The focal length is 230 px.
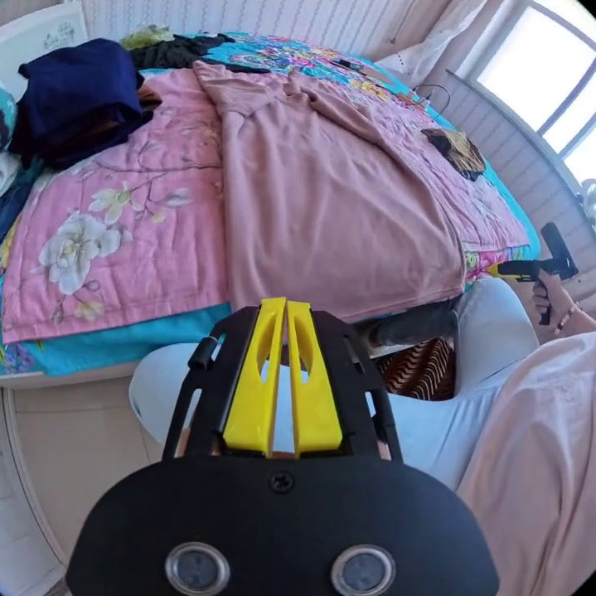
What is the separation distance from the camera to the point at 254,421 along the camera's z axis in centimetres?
6.4

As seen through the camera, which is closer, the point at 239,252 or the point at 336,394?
the point at 336,394

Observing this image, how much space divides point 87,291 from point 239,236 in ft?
0.693

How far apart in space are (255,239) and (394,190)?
0.327m

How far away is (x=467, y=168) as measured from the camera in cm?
69.2

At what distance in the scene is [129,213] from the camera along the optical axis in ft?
0.860

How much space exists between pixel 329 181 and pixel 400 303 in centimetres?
25.5

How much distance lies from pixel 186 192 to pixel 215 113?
26.4 centimetres

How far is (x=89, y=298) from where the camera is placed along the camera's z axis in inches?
8.64

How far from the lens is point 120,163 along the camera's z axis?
0.933 ft

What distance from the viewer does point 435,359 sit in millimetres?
399

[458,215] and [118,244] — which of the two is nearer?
[118,244]

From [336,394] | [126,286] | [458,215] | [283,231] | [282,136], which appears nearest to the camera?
[336,394]

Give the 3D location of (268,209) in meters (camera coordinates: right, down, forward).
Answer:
(-0.041, -0.128, 0.321)

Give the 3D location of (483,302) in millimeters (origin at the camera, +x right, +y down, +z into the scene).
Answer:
(406, 8, 418)

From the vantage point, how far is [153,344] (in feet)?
0.861

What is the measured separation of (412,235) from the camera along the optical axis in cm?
39.8

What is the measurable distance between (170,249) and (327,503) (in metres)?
0.305

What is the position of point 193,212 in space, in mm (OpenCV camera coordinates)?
(-145, -120, 295)

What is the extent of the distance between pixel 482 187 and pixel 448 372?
2.668 feet

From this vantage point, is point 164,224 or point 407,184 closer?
point 164,224

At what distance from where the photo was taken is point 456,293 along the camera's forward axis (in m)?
0.462

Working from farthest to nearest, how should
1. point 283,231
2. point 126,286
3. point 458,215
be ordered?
point 458,215 > point 283,231 > point 126,286
